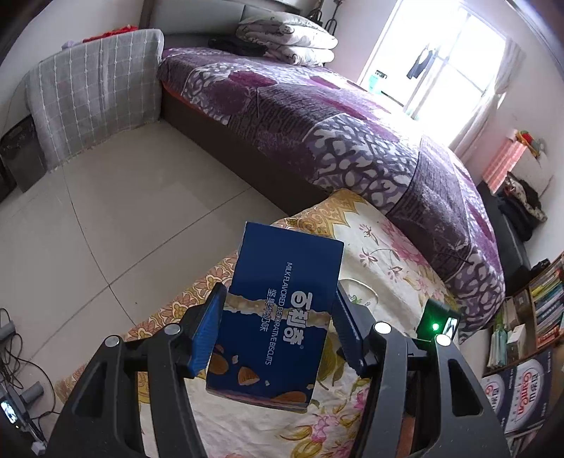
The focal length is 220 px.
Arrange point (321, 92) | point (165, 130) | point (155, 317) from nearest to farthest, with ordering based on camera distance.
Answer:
1. point (155, 317)
2. point (321, 92)
3. point (165, 130)

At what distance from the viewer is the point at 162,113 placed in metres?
0.90

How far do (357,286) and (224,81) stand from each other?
29.06 inches

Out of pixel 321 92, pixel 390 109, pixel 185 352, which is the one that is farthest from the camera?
pixel 390 109

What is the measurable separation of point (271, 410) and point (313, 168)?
54.6 cm

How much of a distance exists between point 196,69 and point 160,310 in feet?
2.83

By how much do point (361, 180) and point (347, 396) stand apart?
0.47 m

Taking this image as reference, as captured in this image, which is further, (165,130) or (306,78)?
(306,78)

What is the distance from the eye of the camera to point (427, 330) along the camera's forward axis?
0.16 m

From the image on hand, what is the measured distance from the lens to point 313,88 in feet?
2.54

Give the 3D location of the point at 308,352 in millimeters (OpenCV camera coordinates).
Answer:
(15, 58, 93)

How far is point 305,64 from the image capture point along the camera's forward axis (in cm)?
120.2

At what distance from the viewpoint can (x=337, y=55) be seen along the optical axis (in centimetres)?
179.8

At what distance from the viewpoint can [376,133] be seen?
1.985 ft

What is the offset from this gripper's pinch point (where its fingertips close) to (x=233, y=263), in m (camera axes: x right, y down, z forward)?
(-0.064, 0.009, 0.180)

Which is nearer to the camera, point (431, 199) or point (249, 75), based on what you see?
point (431, 199)

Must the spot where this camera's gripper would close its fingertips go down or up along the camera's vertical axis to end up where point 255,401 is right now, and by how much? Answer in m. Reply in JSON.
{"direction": "down", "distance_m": 0.048}

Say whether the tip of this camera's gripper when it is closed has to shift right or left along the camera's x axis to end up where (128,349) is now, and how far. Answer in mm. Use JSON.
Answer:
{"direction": "left", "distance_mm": 59}

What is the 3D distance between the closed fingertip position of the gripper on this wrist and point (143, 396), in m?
0.23

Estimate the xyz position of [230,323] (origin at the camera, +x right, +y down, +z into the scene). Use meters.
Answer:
(-0.023, 0.044, 0.098)

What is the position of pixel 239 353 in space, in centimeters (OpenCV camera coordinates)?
(-1.8, 5.8, 9.2)

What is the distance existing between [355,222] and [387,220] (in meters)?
0.12

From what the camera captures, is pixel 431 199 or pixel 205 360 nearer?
pixel 205 360

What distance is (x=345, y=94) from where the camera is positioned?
0.93 metres

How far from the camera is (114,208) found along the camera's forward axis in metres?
0.57

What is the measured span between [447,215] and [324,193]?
0.36m

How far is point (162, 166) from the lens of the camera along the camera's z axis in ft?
2.42
